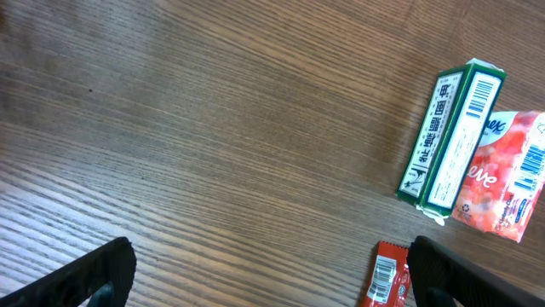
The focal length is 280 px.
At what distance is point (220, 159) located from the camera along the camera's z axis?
0.625 ft

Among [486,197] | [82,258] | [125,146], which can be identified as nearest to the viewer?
[82,258]

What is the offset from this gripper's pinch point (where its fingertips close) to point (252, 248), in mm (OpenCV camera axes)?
(-14, 34, 105)

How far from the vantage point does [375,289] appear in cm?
20.5

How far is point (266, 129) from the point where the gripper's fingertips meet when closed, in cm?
10.9

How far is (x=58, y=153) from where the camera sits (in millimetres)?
181

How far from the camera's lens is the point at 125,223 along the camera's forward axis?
190mm

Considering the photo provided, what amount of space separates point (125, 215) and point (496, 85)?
251mm

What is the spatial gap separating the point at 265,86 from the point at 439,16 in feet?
0.438

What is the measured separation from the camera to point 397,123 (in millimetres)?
199

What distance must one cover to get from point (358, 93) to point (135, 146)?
0.157m

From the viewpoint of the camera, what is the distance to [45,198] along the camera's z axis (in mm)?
183

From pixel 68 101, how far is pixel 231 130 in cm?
10.6

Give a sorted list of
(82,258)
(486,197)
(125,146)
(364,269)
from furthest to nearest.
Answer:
(364,269)
(125,146)
(486,197)
(82,258)

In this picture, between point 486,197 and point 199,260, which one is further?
point 199,260

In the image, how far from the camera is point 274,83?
0.188 metres

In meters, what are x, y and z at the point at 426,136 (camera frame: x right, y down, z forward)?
(0.105, -0.012, 0.189)

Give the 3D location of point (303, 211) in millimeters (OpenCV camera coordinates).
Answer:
(22, 41, 200)

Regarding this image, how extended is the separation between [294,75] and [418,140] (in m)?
0.100

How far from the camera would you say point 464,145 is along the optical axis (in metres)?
0.168

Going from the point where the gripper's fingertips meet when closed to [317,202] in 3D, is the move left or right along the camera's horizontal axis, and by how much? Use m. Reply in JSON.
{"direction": "right", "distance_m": 0.033}

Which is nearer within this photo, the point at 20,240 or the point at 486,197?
the point at 486,197

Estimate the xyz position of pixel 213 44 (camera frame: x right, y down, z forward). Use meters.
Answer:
(-0.039, -0.072, 0.182)

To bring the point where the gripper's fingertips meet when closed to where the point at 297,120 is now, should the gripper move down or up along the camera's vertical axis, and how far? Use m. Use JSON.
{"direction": "up", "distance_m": 0.057}

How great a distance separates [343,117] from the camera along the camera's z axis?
19.5 centimetres

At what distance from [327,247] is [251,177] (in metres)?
0.077
